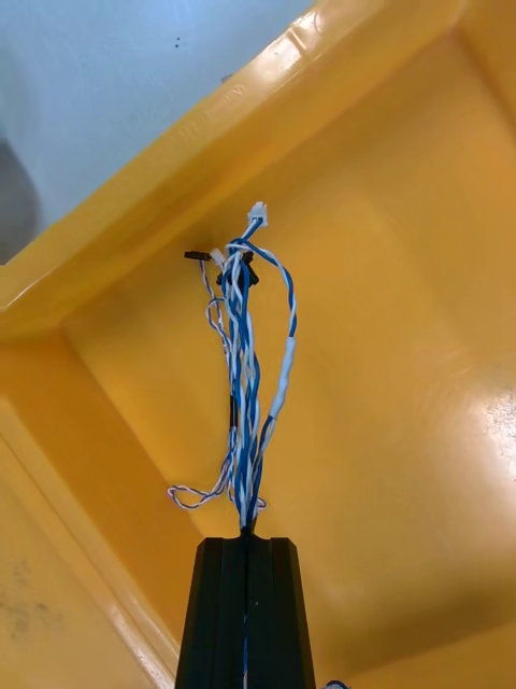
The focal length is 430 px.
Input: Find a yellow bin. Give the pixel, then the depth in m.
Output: (409, 355), 0.229 m
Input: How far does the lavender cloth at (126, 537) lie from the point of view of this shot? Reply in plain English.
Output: No lavender cloth in view, so I can't say.
